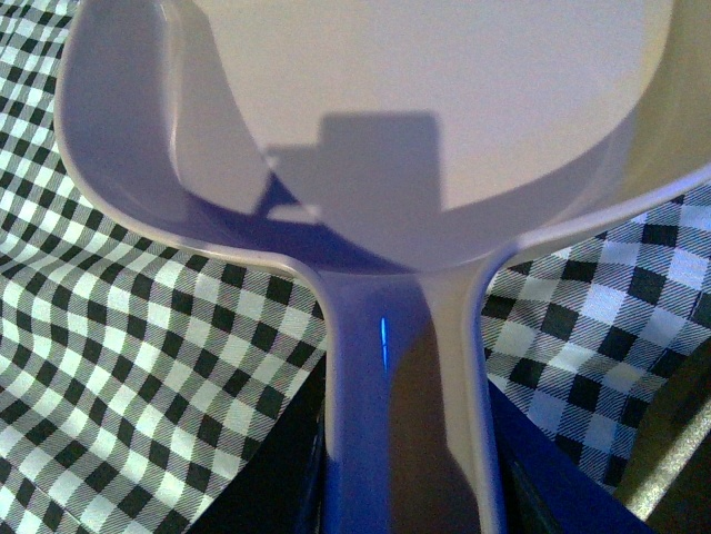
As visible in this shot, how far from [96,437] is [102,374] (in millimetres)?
26

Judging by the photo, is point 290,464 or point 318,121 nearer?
point 290,464

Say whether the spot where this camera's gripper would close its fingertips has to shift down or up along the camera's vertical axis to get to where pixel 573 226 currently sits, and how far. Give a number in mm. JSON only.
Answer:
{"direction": "up", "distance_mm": 30}

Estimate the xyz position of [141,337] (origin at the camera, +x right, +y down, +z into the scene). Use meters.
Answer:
(-0.090, 0.027, 0.185)

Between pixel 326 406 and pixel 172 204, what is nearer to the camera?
pixel 326 406

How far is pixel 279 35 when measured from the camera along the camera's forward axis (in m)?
0.18

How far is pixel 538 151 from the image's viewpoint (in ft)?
0.48

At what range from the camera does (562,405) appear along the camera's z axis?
0.14 meters

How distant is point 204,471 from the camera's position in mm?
163

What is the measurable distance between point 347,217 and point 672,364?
111mm

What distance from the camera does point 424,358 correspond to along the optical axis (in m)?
0.09

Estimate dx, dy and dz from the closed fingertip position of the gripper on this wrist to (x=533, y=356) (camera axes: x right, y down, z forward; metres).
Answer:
(0.047, 0.005, 0.037)

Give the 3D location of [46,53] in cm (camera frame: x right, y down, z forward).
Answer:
(-18.3, -13.0, 26.0)

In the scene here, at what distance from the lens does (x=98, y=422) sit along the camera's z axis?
0.18 m

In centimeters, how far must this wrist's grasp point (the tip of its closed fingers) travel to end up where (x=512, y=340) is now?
5.7

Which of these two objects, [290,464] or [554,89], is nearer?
[290,464]

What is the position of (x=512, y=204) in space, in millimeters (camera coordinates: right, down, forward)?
(52, -23, 145)

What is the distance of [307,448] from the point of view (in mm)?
72

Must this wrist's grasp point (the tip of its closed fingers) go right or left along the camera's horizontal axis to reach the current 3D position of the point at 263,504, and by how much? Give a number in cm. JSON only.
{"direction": "left", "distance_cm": 2.2}

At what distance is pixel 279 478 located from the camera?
65mm

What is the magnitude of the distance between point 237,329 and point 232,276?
21 millimetres

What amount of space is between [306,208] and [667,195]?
0.366 feet

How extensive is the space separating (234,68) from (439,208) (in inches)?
4.25

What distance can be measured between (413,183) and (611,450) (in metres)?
0.10

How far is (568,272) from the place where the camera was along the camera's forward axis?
0.460 ft
